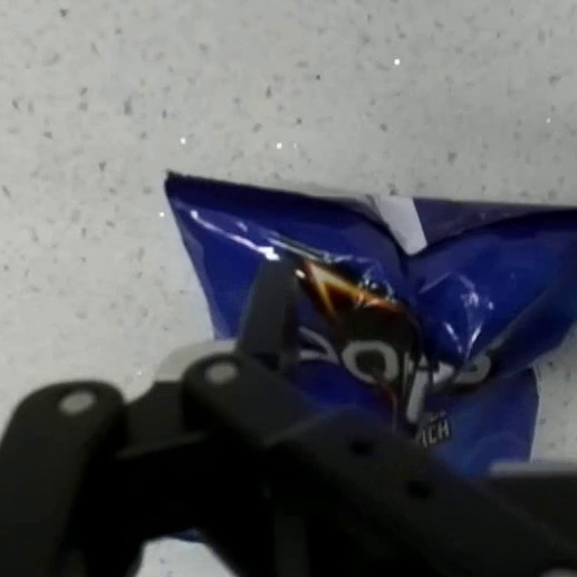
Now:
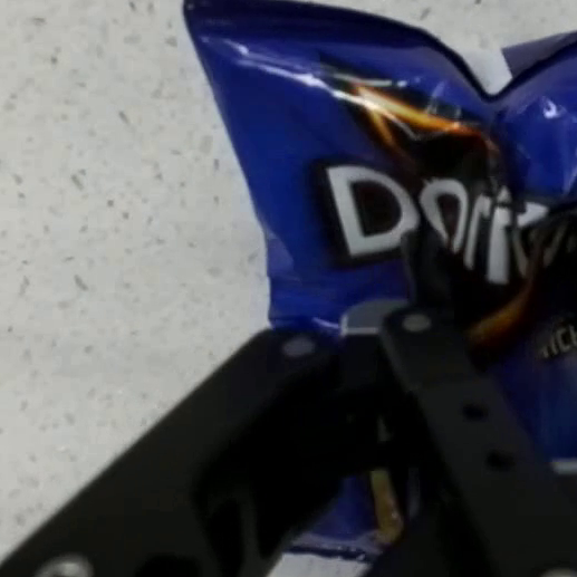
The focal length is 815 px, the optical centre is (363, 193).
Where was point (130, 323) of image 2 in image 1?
[8, 352]
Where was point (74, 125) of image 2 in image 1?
out of view
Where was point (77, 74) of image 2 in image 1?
out of view
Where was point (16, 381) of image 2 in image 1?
out of view
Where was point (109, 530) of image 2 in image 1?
on the gripper
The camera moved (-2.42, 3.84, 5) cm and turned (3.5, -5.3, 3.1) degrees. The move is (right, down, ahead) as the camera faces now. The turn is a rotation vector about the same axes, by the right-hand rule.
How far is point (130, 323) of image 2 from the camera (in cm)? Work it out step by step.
Same point in image 1: (8, 352)
Lens distortion: small
With the camera's turn undone = (8, 352) rotated by (-3.5, 5.3, -3.1) degrees = (100, 415)
Disparity in y = 415 - 323 = 92 px
Pixels from centre = 415 - 193 = 222 px
Depth = (focal length * move down - pixels from centre * move ahead) / disparity = (815 * 3.84 - 222 * 5) / 92 = (3129.6 - 1110) / 92 = 2019.6 / 92 = 22.0 cm
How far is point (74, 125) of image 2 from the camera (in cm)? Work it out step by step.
Same point in image 1: out of view, so can't triangulate
Estimated depth ~ 20.5 cm
